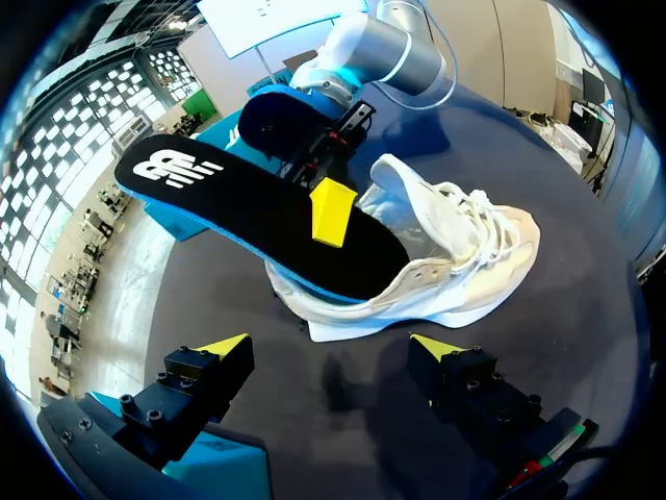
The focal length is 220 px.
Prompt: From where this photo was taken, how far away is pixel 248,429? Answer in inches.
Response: 7.6

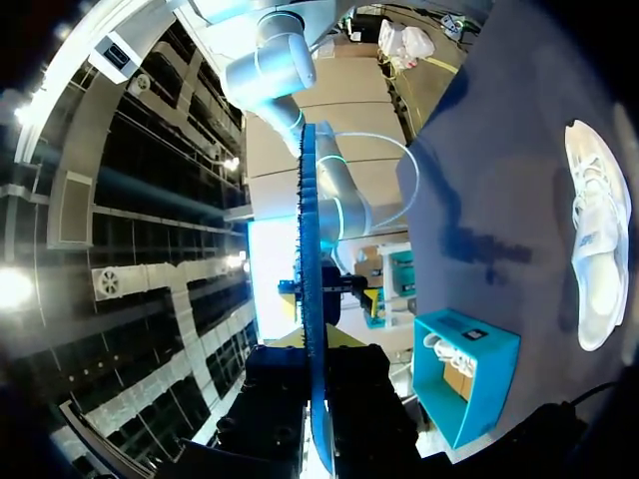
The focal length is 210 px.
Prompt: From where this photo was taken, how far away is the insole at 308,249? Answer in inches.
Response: 3.3

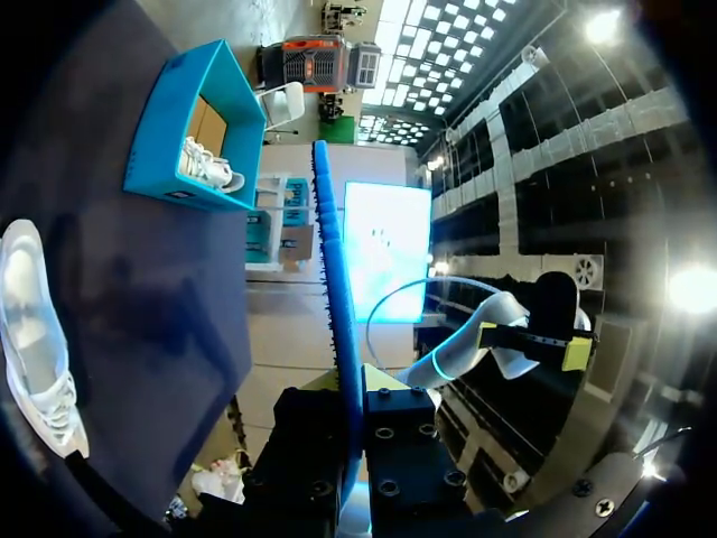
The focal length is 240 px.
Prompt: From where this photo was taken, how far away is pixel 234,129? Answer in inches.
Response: 22.1

